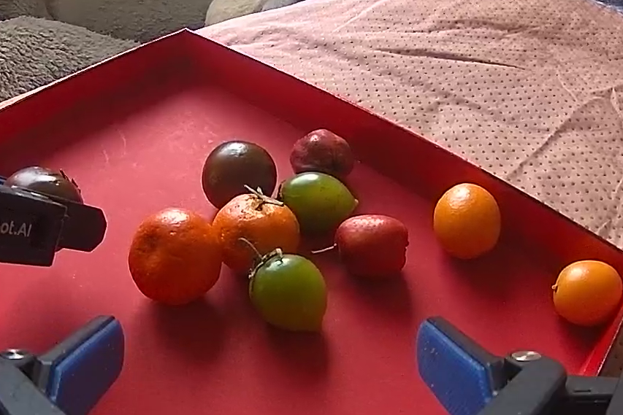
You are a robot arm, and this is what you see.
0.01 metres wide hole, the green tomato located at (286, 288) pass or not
No

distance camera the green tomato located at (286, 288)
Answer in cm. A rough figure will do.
22 centimetres

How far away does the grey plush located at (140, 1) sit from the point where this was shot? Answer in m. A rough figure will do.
1.03 metres

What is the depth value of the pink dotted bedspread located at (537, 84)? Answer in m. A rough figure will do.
0.37 metres

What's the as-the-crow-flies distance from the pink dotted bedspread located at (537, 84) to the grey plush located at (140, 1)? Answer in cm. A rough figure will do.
86 centimetres

